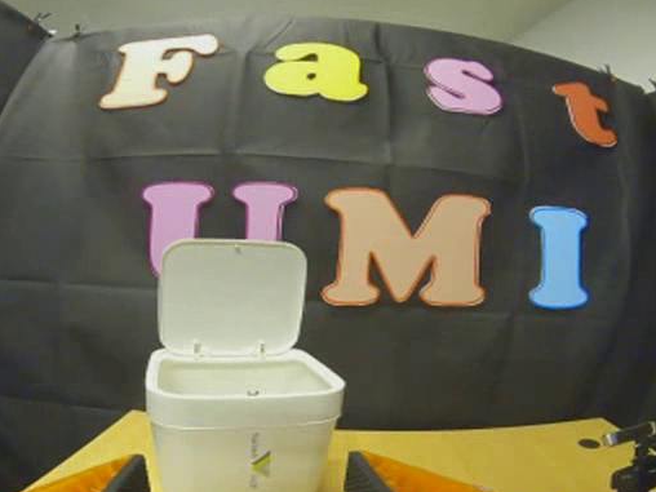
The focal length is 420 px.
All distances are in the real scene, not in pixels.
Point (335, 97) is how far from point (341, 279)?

43.9 cm.

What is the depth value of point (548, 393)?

81.6 cm.

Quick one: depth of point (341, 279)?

79.3 cm.

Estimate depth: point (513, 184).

81.3 cm.

